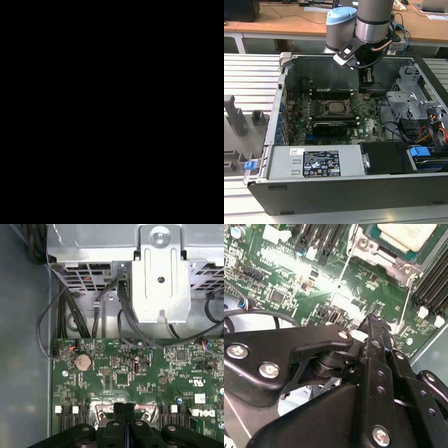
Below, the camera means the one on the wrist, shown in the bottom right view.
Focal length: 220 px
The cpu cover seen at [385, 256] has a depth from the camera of 7.5 in.
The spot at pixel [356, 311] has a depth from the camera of 9.0 in.
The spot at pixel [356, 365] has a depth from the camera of 4.5 in.
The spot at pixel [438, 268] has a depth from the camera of 7.6 in.
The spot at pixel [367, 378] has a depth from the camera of 3.3 in.
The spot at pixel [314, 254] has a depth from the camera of 7.2 in.
